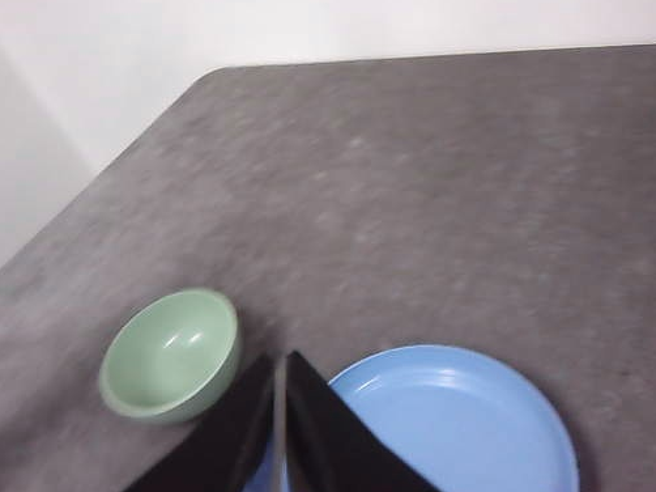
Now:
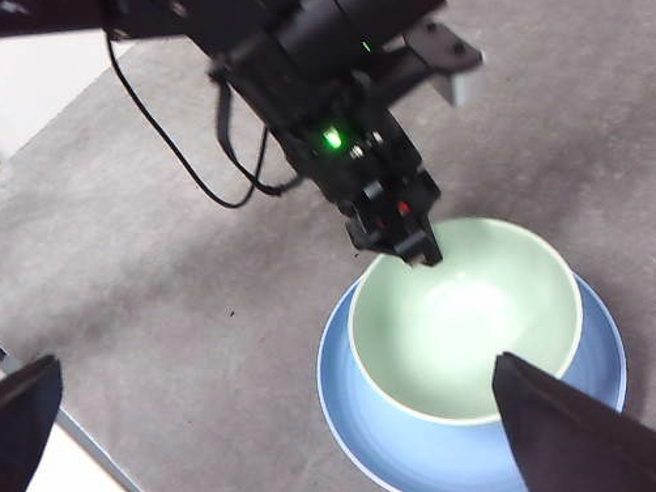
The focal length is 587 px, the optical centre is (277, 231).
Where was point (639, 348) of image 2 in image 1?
[584, 443]
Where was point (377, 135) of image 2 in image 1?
moved
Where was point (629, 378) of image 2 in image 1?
[578, 474]
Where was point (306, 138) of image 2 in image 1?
moved
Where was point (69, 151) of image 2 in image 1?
[26, 291]
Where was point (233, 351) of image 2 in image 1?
hidden
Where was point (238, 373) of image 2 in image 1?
out of view
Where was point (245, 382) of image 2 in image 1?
out of view
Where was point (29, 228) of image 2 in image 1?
out of view
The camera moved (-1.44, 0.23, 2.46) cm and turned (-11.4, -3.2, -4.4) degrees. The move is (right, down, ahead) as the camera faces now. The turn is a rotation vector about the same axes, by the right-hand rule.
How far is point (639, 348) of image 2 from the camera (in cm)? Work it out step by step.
Same point in image 1: (584, 443)
Lens distortion: small
With the camera's turn undone = (584, 443) rotated by (11.4, 3.2, 4.4) degrees = (596, 346)
Shift in x = 596 - 639 = -43 px
Pixels from centre = 596 - 277 = 319 px
Depth = (focal length * move right - pixels from centre * move ahead) / shift = (587 * (-1.44) - 319 * 2.46) / (-43) = (-845.28 - 784.74) / (-43) = -1630.02 / (-43) = 37.9 cm
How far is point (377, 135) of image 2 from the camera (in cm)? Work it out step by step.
Same point in image 1: it moved, so can't triangulate
Estimated depth ≈ 32.5 cm
